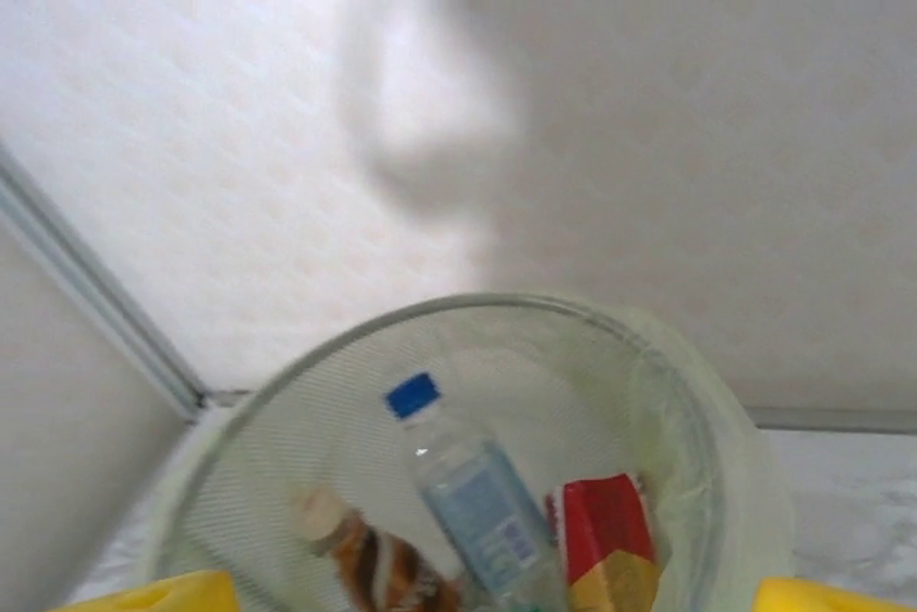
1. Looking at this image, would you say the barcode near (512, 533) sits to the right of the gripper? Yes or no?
Yes.
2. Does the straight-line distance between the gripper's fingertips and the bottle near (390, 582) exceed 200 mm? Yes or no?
Yes.
